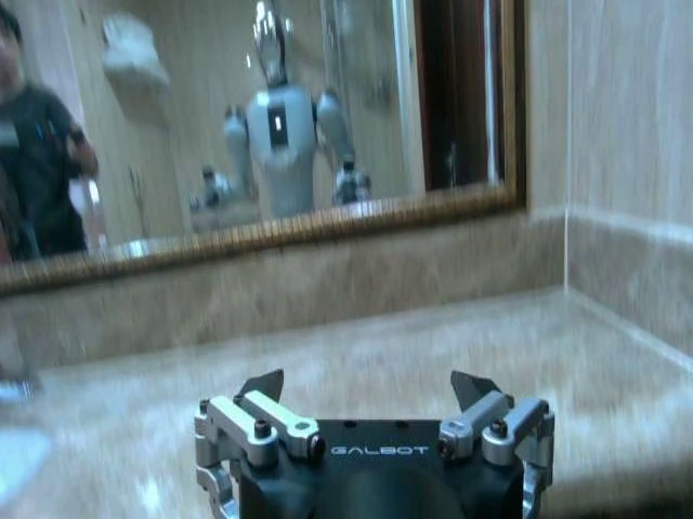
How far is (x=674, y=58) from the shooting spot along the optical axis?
442 millimetres

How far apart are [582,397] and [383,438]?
360 millimetres

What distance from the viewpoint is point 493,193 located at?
62.6 centimetres

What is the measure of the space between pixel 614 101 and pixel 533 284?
0.815ft

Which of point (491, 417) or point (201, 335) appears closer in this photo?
point (491, 417)

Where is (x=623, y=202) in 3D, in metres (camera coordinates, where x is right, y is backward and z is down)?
(0.407, -0.519, -0.070)

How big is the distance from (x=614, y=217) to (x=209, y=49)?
1.980 metres

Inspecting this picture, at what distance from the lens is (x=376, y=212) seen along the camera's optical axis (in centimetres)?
59.4

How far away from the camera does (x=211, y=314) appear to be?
60.1 centimetres

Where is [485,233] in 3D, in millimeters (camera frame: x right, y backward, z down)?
(240, -620, -43)

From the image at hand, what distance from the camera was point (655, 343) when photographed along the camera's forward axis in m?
0.451

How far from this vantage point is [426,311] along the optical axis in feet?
2.011

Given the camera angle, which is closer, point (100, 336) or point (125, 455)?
point (125, 455)

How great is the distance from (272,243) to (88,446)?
0.317 metres

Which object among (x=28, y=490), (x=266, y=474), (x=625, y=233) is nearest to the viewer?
(x=266, y=474)

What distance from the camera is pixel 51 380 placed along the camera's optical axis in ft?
1.874

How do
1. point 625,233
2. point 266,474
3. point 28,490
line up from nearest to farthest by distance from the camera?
1. point 266,474
2. point 28,490
3. point 625,233

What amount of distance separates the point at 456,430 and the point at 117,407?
0.510m

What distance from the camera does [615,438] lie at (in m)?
0.325

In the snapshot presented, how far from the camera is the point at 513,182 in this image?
658 mm

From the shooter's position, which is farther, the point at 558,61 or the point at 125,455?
the point at 558,61

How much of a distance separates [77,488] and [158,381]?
170 millimetres

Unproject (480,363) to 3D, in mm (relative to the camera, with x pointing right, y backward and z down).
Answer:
(176, -474, 99)
